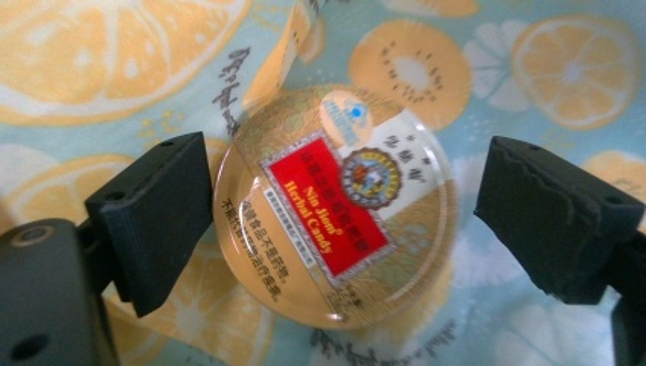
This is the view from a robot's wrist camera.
the spot at pixel x=104, y=142 vs the spot at pixel x=407, y=290, which is further away
[A] the spot at pixel x=407, y=290 [B] the spot at pixel x=104, y=142

B

What distance is the spot at pixel x=194, y=124 from the camera at?
[A] 0.12 meters [B] 0.09 meters

A

What's the distance from my viewpoint to the spot at pixel x=459, y=142?
[A] 0.06 meters [B] 0.12 meters

B

How much distance separates the camera from the spot at pixel x=326, y=156?
[A] 0.04 meters [B] 0.10 meters [C] 0.06 meters [D] 0.15 meters

B

